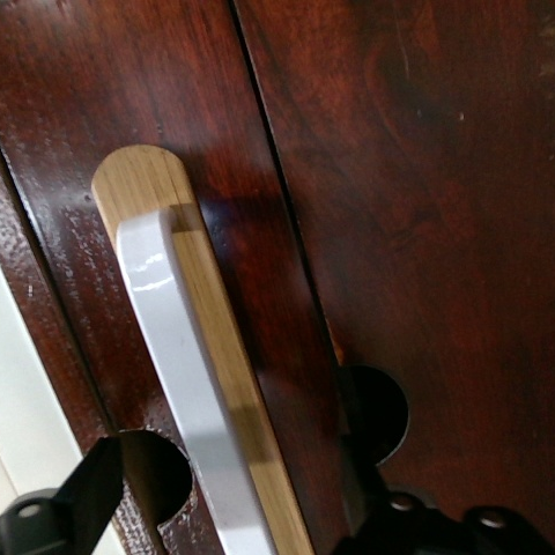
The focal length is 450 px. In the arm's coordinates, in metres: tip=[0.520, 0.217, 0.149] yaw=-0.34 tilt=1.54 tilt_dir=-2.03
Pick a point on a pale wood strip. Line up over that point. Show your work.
Pale wood strip: at (232, 382)
Where the gripper would land: (225, 427)
Offset right in the image ≈ -0.020 m
Offset up in the image ≈ 0.014 m
Image right, in the arm's axes = (cos(yaw), sin(yaw)) = (cos(-0.34), sin(-0.34)) = (0.943, -0.333)
Image up, in the arm's axes = (-sin(yaw), cos(yaw)) = (0.333, 0.943)
Move = offset right × image right + offset up × image up = -0.020 × (0.943, -0.333) + 0.014 × (0.333, 0.943) = (-0.014, 0.020) m
New position = tip + move = (0.520, 0.217) + (-0.014, 0.020) = (0.506, 0.237) m
Length of the move = √((-0.014)² + 0.020²) = 0.024 m
Already lined up (within 0.02 m)? 0.024 ≥ 0.02, so no
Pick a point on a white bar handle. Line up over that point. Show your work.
White bar handle: at (189, 393)
Where the gripper would land: (225, 427)
Offset right in the image ≈ -0.026 m
Offset up in the image ≈ 0.041 m
Image right, in the arm's axes = (cos(yaw), sin(yaw)) = (cos(-0.34), sin(-0.34)) = (0.943, -0.333)
Image up, in the arm's axes = (-sin(yaw), cos(yaw)) = (0.333, 0.943)
Move = offset right × image right + offset up × image up = -0.026 × (0.943, -0.333) + 0.041 × (0.333, 0.943) = (-0.011, 0.047) m
New position = tip + move = (0.520, 0.217) + (-0.011, 0.047) = (0.509, 0.264) m
Length of the move = √((-0.011)² + 0.047²) = 0.048 m
Already lined up (within 0.02 m)? 0.048 ≥ 0.02, so no
